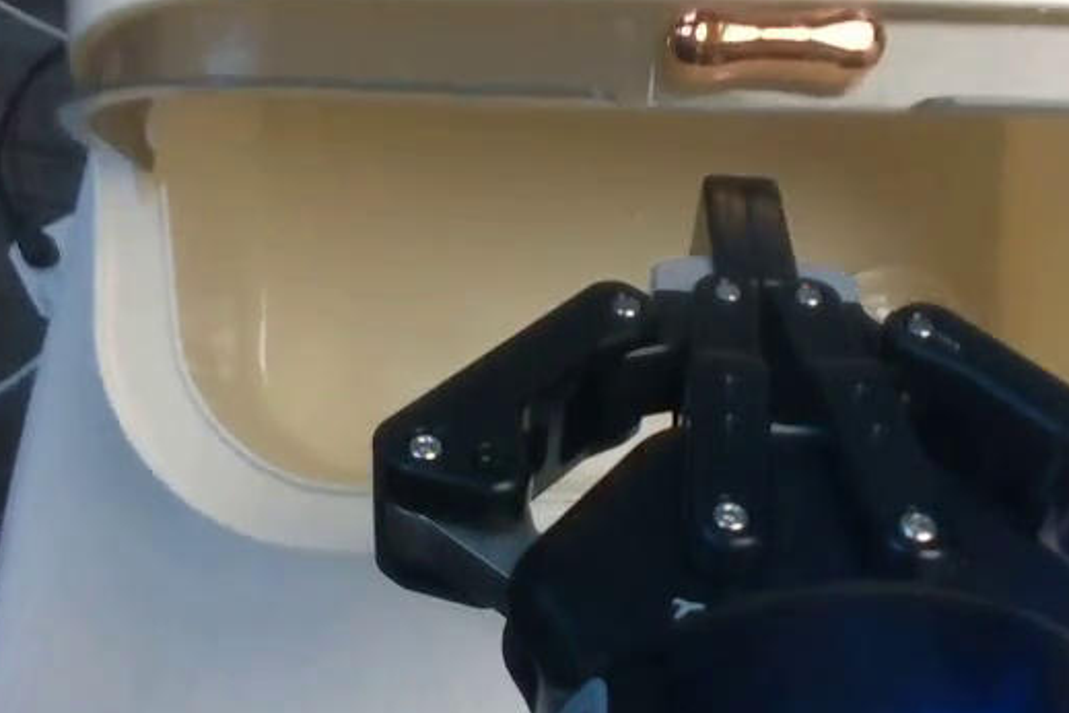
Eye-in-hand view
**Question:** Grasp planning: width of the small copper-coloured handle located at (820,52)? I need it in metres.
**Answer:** 0.015 m.

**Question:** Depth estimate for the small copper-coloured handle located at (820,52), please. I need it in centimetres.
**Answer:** 25.9 cm.

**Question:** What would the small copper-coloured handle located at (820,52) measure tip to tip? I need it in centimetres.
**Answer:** 4.4 cm.

